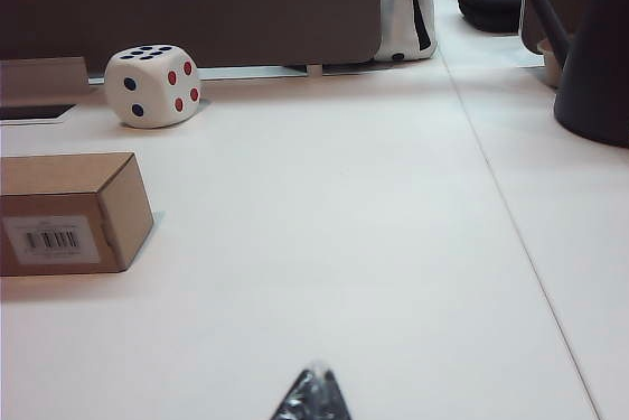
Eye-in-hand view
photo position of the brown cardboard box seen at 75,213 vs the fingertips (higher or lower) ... Higher
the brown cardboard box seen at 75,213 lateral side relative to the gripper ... Left
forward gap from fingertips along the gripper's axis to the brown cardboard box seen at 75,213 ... 21.5 cm
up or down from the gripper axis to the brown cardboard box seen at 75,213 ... Down
